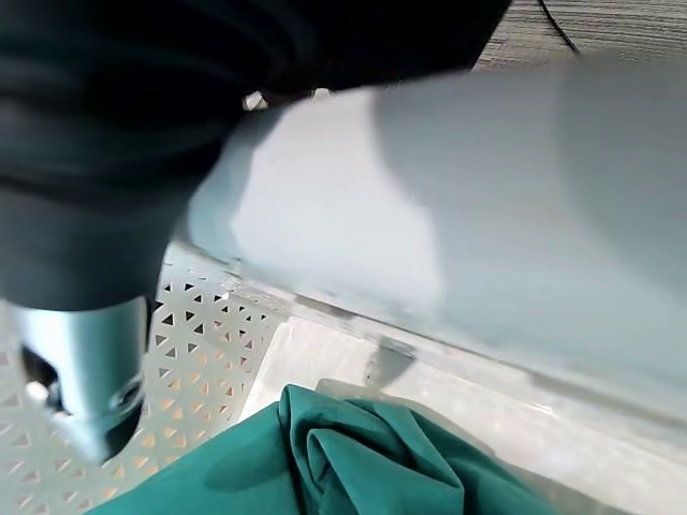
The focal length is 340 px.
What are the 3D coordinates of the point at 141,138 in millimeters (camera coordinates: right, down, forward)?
(-36, -26, 67)

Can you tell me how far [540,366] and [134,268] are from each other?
0.301 feet

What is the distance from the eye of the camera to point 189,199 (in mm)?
85

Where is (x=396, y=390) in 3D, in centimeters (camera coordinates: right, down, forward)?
(4.9, 8.2, 24.0)

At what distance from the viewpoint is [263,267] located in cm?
10.6

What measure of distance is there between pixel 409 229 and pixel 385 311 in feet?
0.123

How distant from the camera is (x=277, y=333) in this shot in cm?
30.6

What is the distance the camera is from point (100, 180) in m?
0.068

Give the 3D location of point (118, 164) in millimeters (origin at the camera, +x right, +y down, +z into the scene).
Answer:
(-41, -22, 68)

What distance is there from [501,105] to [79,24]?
0.063 metres

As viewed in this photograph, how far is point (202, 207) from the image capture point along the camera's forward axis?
88 millimetres

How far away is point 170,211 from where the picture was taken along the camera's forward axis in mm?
84

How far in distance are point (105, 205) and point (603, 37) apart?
87.8cm

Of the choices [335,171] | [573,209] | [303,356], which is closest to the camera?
[573,209]

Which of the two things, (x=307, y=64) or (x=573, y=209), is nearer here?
(x=573, y=209)

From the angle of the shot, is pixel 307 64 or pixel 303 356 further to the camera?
pixel 303 356

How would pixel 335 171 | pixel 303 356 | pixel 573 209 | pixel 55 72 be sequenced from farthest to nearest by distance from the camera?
pixel 303 356, pixel 335 171, pixel 55 72, pixel 573 209

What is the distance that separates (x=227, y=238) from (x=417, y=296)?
0.058 m

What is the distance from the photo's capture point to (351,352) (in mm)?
268

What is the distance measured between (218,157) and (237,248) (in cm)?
3.1

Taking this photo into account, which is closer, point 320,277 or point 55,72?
point 55,72

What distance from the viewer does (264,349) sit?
0.295 meters

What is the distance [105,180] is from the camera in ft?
0.225
